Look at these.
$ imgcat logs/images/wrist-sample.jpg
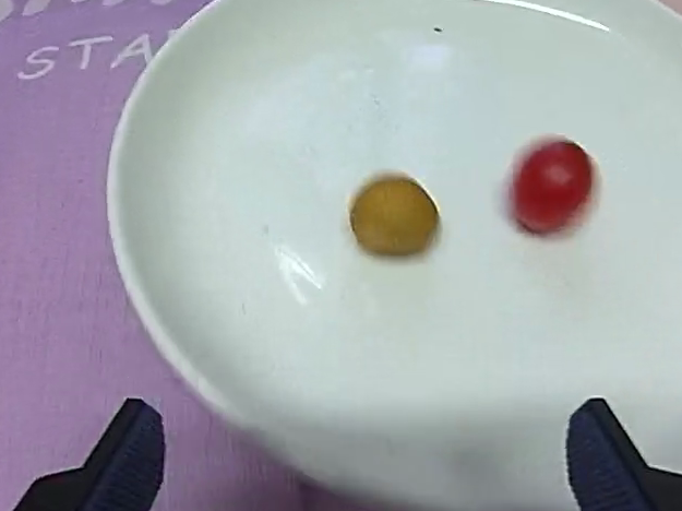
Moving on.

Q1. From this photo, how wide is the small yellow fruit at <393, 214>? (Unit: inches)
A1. 1.1 inches

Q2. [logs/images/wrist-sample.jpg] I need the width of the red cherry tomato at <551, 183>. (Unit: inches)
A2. 1.1 inches

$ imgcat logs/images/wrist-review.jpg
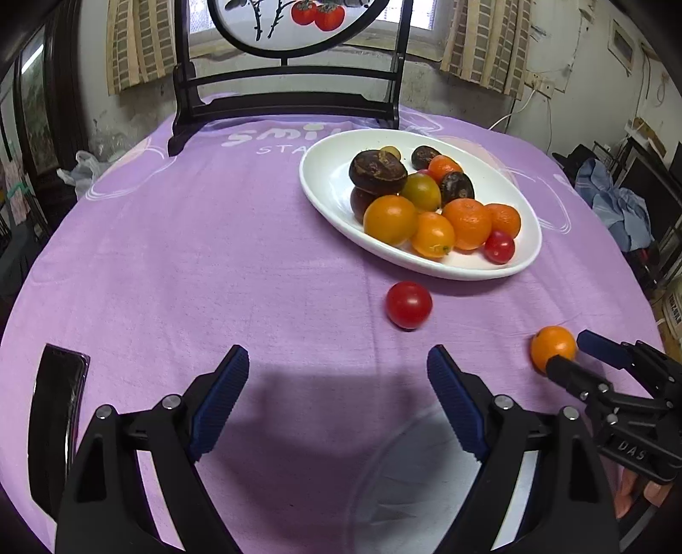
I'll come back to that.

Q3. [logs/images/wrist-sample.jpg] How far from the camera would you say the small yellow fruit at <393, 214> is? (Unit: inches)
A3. 8.2 inches

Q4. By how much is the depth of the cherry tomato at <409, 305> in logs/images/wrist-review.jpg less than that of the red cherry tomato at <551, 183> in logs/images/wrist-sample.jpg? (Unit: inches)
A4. 2.2 inches

